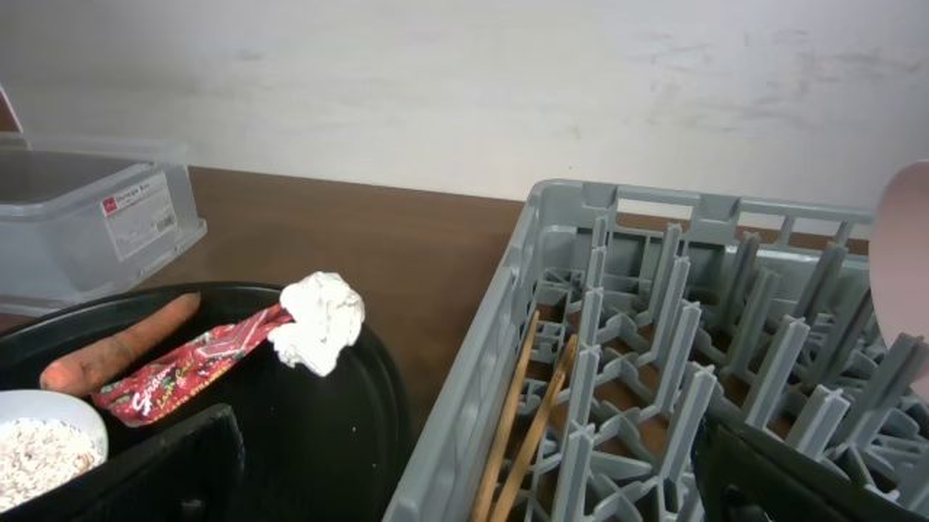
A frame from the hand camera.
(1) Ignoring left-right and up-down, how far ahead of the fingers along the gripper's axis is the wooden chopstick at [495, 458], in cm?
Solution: ~11.6 cm
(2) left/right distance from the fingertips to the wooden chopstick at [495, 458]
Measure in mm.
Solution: Right by 19 mm
